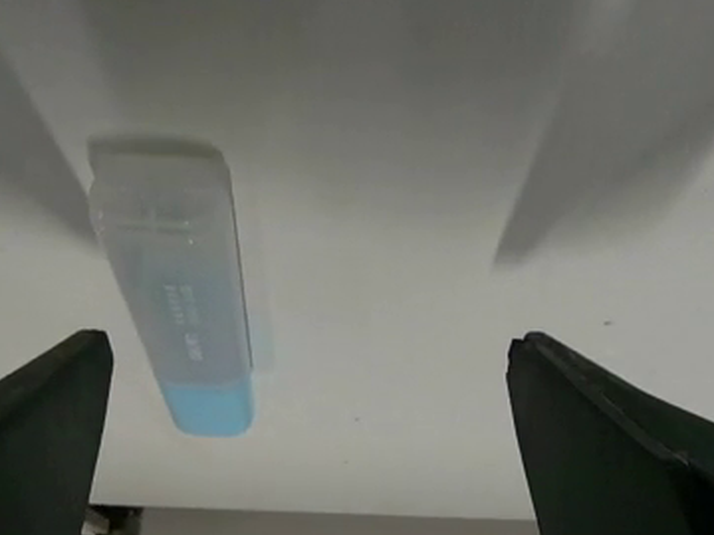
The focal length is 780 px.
Query: Estimate the distance that separates the marker seen at <181, 314> and the point at <70, 8>. Give it in cm.
Result: 7.6 centimetres.
Query: what is distance of the point at <397, 153> to the camera
Give it in cm.
Result: 12.4 centimetres.
Query: What's the distance between the point at <104, 48> and the point at <397, 153> in cm?
Result: 4.7 centimetres.
Query: what depth is the marker seen at <181, 314> at
Give it in cm.
Result: 15.8 centimetres.
Query: The point at <133, 189> vs the point at <104, 48>: how much deeper into the scene is the first in cm?
Result: 2.6 centimetres.
Query: What distance separates the point at <354, 365> from the camera in cm?
Result: 22.3 centimetres.
Query: How far is the point at <599, 92> to the point at <133, 189> in cm?
Result: 7.4 centimetres.
